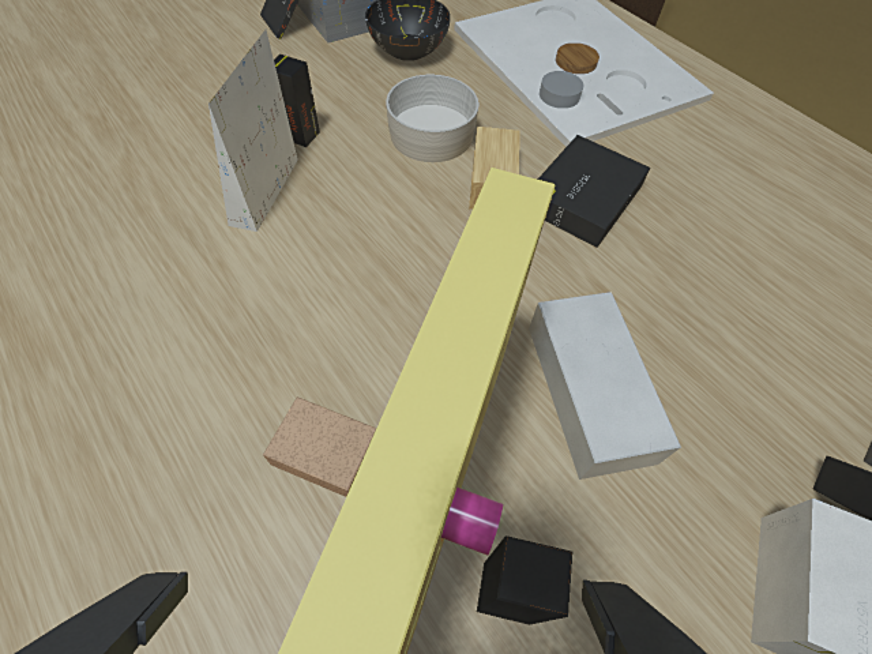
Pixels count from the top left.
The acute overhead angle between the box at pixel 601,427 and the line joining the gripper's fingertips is 78 degrees.
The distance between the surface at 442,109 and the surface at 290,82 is 0.137 metres.
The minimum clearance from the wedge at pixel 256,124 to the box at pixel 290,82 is 0.016 metres.
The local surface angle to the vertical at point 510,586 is 90 degrees.
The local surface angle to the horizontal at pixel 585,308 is 0 degrees.
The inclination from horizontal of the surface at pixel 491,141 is 0 degrees.
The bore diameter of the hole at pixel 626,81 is 0.038 metres.
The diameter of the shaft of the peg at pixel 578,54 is 0.041 metres.
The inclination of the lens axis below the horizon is 58 degrees.
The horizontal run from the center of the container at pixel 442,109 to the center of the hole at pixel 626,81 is 0.197 metres.
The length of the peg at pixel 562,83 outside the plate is 0.012 metres.
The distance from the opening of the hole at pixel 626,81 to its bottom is 0.005 metres.
